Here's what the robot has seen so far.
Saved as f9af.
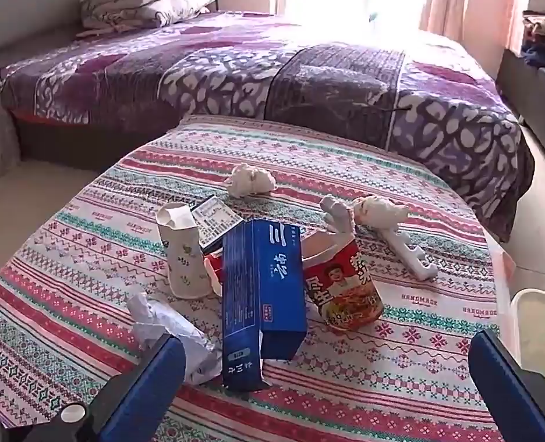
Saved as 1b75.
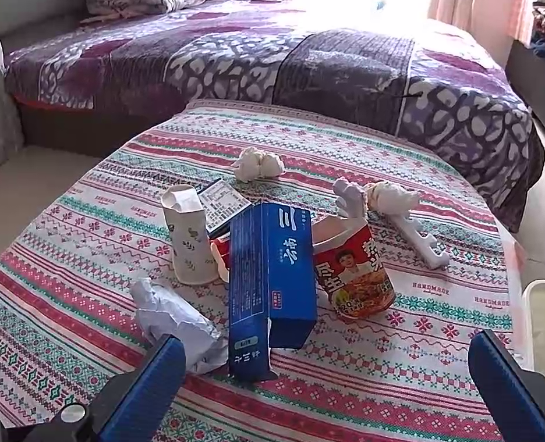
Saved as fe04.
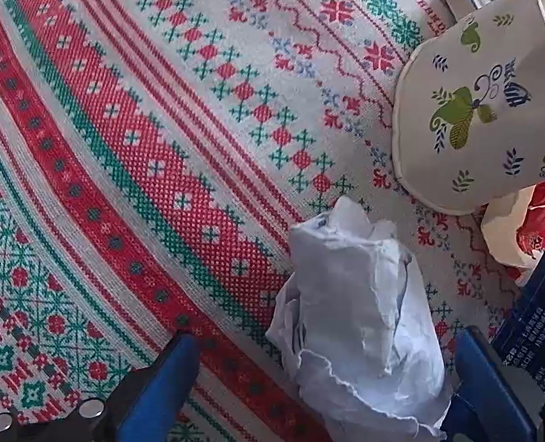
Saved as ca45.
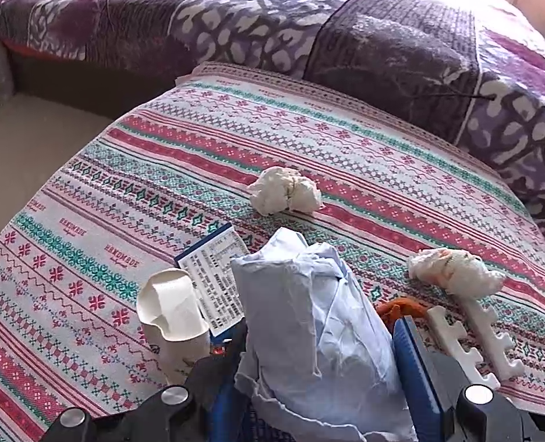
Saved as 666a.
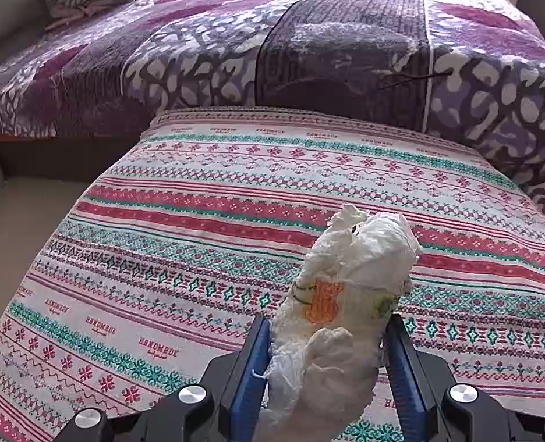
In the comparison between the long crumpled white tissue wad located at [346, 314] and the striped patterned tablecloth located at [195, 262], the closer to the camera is the long crumpled white tissue wad.
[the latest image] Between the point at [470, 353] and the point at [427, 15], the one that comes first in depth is the point at [470, 353].
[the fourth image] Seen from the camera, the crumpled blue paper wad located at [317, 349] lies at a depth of 8.9 centimetres.
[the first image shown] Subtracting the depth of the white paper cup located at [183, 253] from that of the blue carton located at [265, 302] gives -5.4 centimetres.
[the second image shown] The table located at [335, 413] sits 24.6 centimetres from the camera.
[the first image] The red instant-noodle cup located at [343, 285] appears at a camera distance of 30.7 centimetres.
